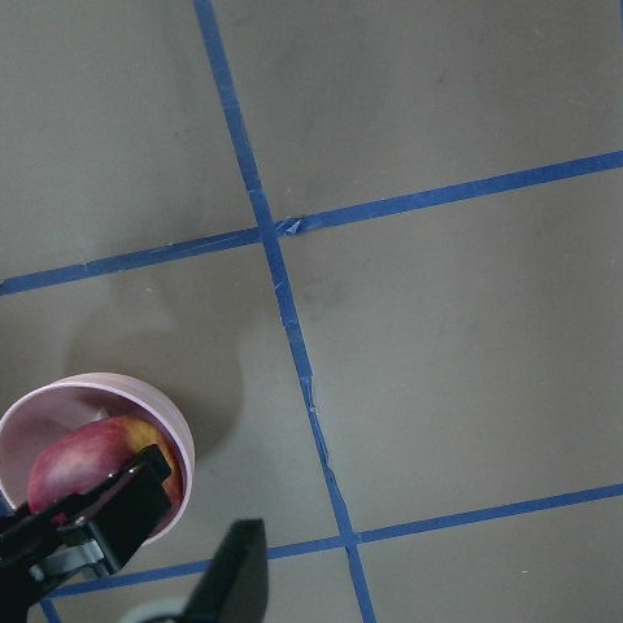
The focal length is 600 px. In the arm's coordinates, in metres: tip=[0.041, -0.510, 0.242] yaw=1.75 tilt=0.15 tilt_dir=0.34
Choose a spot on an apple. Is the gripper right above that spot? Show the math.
Apple: pixel (81, 469)
Going straight down, the gripper lands at: (412, 311)
Gap right in the picture: about -0.188 m
Gap up in the picture: about -0.065 m
Picture right, in the arm's axes = (cos(yaw), sin(yaw)) = (cos(1.75), sin(1.75)) = (-0.178, 0.984)
Picture up, in the arm's axes = (-sin(yaw), cos(yaw)) = (-0.984, -0.178)
Move = gap right * picture right + gap up * picture up = -0.188 * (-0.178, 0.984) + (-0.065) * (-0.984, -0.178) = (0.097, -0.173) m
Target = tip + move = (0.041, -0.510) + (0.097, -0.173) = (0.138, -0.683) m
Length of the move = sqrt(0.097^2 + (-0.173)^2) = 0.198 m
Lined up (within 0.02 m)? 0.198 >= 0.02, so no
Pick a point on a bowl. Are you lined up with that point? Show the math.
Bowl: pixel (61, 396)
Going straight down, the gripper lands at: (412, 311)
Gap right in the picture: about -0.216 m
Gap up in the picture: about -0.039 m
Picture right, in the arm's axes = (cos(yaw), sin(yaw)) = (cos(1.75), sin(1.75)) = (-0.178, 0.984)
Picture up, in the arm's axes = (-sin(yaw), cos(yaw)) = (-0.984, -0.178)
Move = gap right * picture right + gap up * picture up = -0.216 * (-0.178, 0.984) + (-0.039) * (-0.984, -0.178) = (0.077, -0.206) m
Target = tip + move = (0.041, -0.510) + (0.077, -0.206) = (0.118, -0.716) m
Length of the move = sqrt(0.077^2 + (-0.206)^2) = 0.220 m
Lined up (within 0.02 m)? 0.220 >= 0.02, so no
